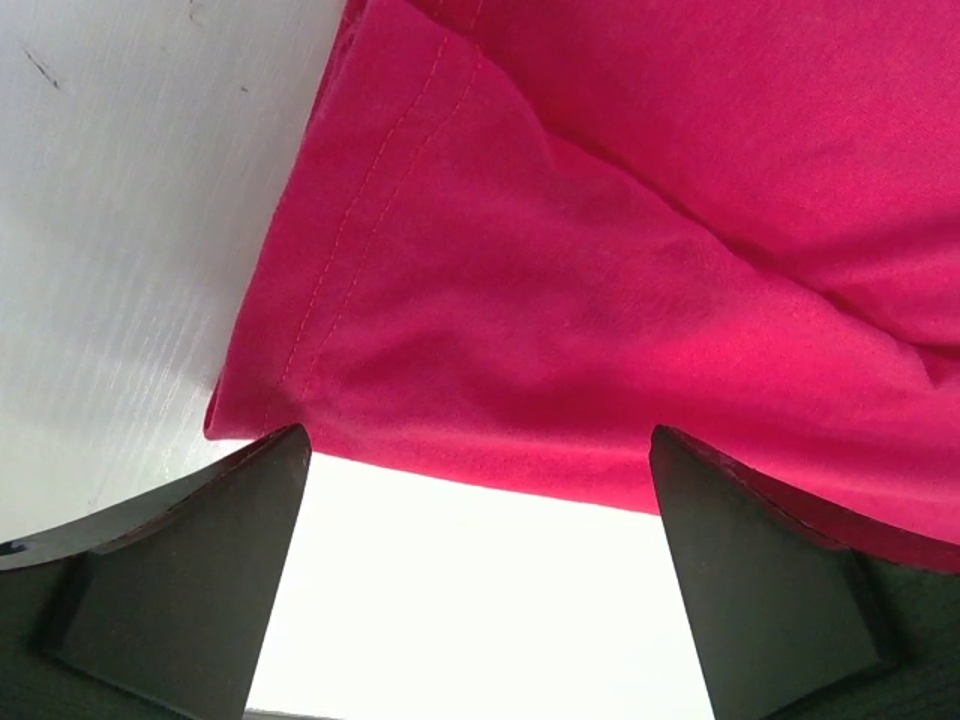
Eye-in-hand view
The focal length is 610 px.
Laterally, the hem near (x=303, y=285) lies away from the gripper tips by 0.037 m to the left.
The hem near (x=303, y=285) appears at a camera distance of 0.127 m.
